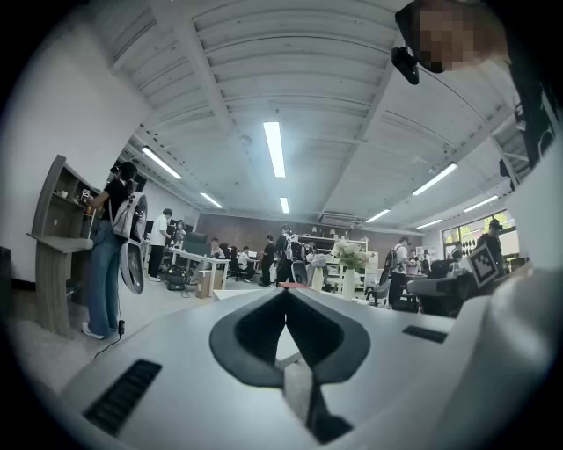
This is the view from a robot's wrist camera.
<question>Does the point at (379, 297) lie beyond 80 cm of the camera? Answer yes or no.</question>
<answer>yes</answer>
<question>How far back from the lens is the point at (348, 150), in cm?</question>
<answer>About 202.9 cm from the camera.</answer>
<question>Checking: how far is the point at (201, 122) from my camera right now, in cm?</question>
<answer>About 166.4 cm from the camera.</answer>
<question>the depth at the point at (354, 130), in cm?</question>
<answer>Around 162.0 cm.</answer>
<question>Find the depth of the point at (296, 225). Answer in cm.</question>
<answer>Roughly 489.7 cm from the viewpoint.</answer>
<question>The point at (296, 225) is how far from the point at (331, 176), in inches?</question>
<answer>Roughly 95.4 in in a straight line.</answer>
